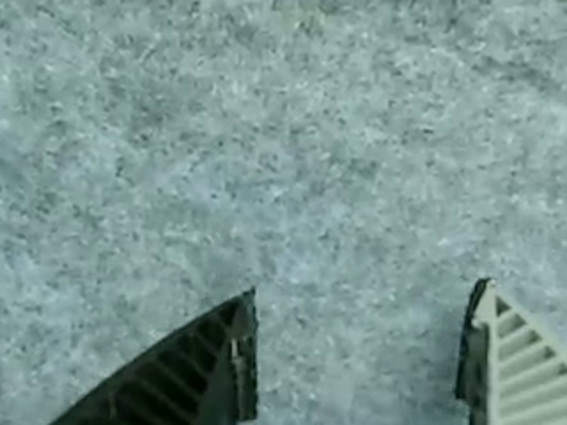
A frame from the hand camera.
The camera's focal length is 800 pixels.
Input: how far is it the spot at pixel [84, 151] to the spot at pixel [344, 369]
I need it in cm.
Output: My estimate is 5.5 cm.
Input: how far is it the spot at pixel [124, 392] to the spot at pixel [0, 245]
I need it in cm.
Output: My estimate is 4.2 cm.
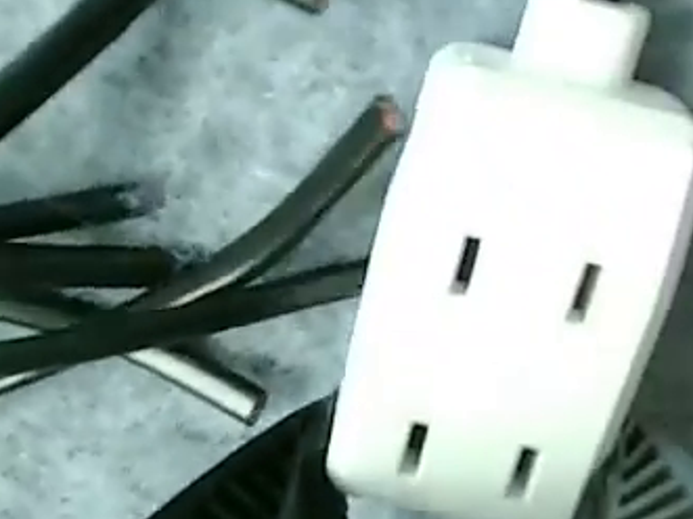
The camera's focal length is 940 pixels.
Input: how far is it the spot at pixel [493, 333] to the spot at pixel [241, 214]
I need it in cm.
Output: My estimate is 4.1 cm.
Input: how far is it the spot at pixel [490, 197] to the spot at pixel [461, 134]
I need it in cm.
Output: My estimate is 0.7 cm.
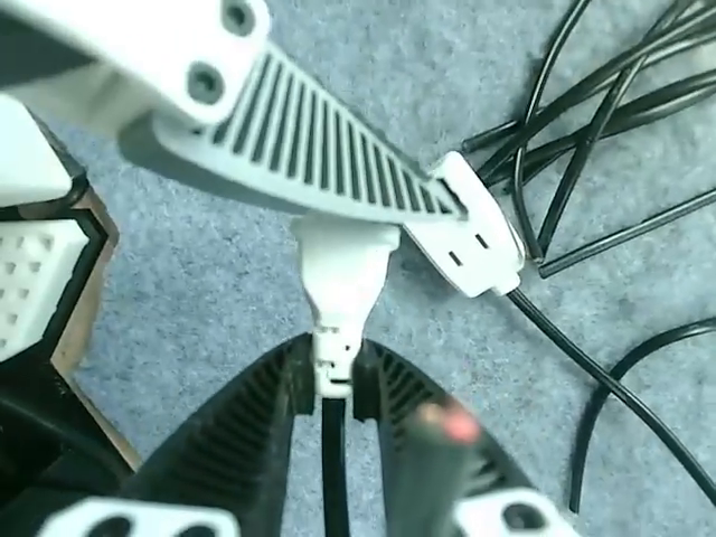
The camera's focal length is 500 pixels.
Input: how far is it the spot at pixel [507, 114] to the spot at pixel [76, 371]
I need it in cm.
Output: My estimate is 20.0 cm.
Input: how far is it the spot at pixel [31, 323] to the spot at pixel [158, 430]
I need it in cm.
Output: My estimate is 6.4 cm.
